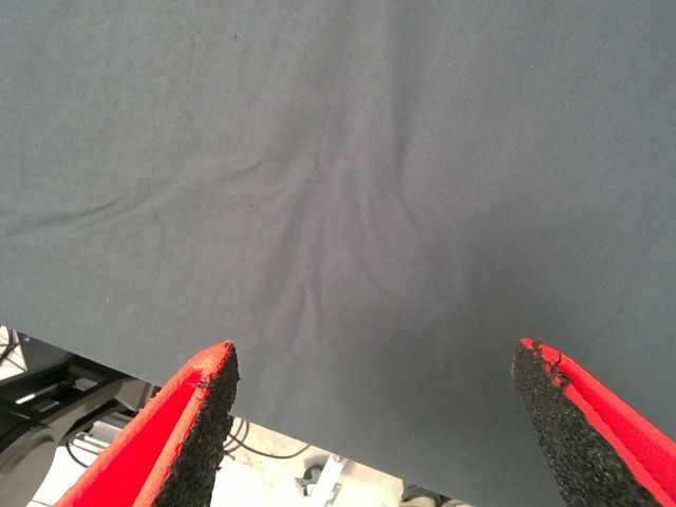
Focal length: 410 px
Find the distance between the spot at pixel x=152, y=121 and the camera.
19.8 cm.
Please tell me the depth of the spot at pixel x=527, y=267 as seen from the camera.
20.3 cm.
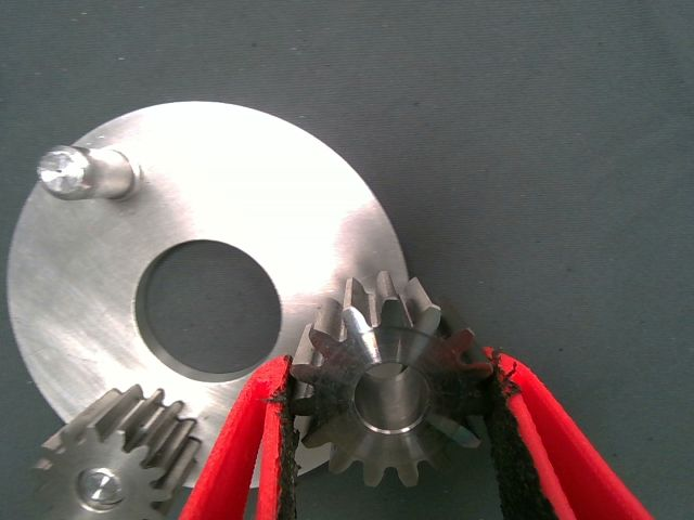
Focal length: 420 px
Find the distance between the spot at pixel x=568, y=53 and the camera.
12.8 cm.
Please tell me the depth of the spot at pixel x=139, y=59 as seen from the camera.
13.0 cm.
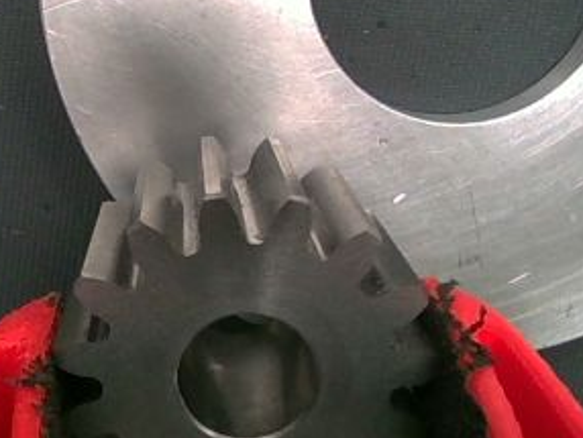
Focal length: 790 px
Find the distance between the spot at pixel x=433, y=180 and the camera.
13.6 cm.
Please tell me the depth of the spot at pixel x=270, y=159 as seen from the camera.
9.7 cm.
